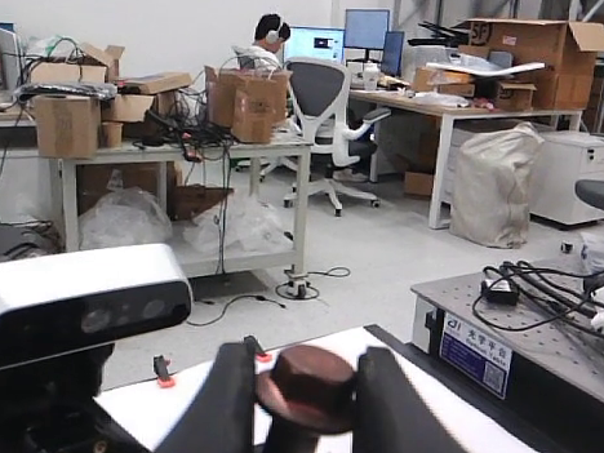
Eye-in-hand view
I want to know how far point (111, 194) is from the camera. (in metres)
about 2.866m

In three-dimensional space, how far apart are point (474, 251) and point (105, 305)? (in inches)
about 148.5in

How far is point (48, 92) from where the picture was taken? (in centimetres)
about 232.6cm

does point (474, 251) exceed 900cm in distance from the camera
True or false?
false

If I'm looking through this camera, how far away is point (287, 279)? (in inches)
about 126.7in

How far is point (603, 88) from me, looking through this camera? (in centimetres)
about 513.1cm

